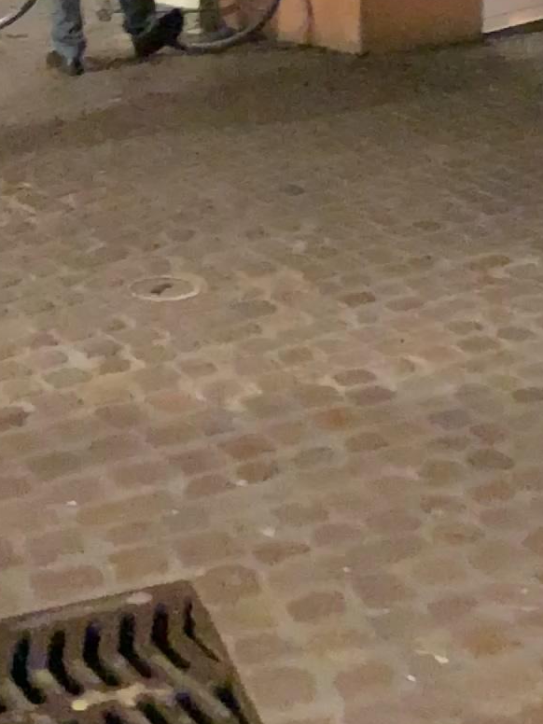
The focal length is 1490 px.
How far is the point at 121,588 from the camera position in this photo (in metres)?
2.47

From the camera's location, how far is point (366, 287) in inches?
146

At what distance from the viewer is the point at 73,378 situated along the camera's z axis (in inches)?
127

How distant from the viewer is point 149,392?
3.15m

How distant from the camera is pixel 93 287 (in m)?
3.73

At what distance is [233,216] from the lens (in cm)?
424

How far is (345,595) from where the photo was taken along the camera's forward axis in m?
2.42

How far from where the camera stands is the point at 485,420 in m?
2.99

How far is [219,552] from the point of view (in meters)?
2.56
